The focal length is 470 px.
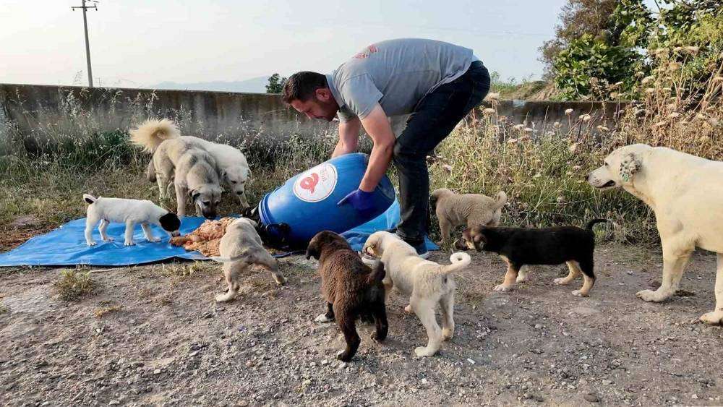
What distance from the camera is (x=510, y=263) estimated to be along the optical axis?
3840 mm

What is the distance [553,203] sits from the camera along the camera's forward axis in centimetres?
554

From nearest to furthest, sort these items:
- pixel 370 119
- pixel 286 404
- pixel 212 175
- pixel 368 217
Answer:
1. pixel 286 404
2. pixel 370 119
3. pixel 368 217
4. pixel 212 175

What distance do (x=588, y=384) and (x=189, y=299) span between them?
9.47ft

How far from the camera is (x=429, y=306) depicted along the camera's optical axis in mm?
2879

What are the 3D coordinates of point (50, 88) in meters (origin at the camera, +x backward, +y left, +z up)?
(-8.02, 5.26, 1.95)

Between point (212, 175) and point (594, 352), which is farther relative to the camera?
point (212, 175)

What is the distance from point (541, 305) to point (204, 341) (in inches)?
98.6

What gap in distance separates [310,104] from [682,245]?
299cm

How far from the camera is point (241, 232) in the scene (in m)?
3.95

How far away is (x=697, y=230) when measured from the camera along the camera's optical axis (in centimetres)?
330

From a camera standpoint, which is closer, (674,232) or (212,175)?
(674,232)

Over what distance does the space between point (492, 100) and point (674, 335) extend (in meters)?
3.27

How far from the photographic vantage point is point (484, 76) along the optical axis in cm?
411

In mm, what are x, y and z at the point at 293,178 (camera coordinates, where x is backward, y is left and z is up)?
(-5000, 713, 267)

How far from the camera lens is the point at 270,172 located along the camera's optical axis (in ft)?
25.8

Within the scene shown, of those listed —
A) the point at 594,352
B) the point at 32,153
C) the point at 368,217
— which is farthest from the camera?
the point at 32,153

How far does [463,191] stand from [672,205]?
2.50 metres

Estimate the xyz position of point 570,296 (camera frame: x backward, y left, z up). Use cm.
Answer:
(-387, -171, -76)

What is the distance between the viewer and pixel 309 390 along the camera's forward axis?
264 centimetres

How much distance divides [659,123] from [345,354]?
4389mm

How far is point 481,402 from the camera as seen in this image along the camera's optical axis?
2541 millimetres

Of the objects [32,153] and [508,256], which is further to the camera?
[32,153]
